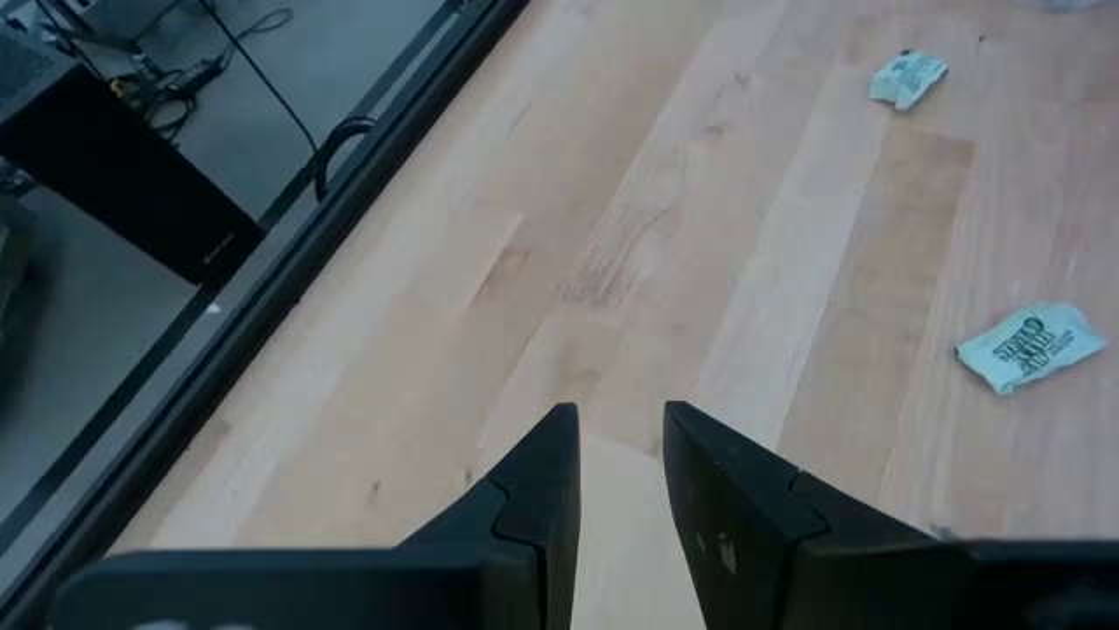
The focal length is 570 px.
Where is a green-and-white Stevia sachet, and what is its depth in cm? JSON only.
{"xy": [1042, 338], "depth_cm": 27.0}
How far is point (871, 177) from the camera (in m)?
0.33
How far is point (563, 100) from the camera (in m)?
0.42
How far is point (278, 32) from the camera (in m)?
2.32
